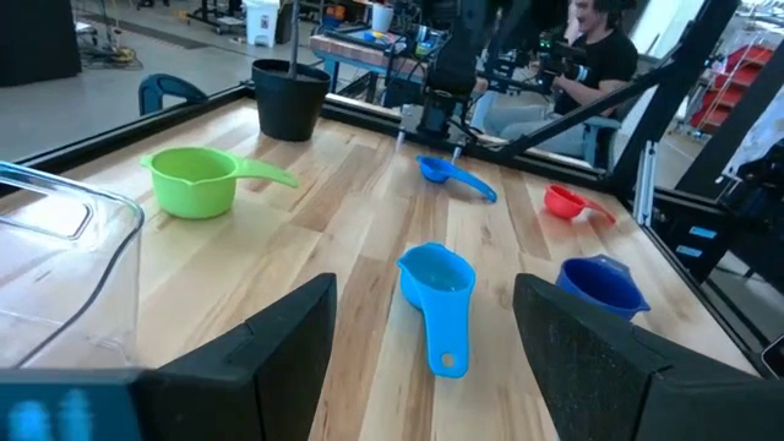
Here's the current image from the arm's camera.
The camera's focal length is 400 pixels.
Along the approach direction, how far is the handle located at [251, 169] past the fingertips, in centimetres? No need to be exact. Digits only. 30
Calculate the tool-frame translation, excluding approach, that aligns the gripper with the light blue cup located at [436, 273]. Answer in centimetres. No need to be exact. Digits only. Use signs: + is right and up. 3, -11
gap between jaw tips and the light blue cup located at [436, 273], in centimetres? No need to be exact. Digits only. 26
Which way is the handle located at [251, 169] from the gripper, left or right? left
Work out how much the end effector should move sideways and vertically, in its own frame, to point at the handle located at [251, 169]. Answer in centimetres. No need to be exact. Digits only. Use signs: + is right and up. -16, -3
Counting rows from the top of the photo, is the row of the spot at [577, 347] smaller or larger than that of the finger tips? larger
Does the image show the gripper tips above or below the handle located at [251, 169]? below
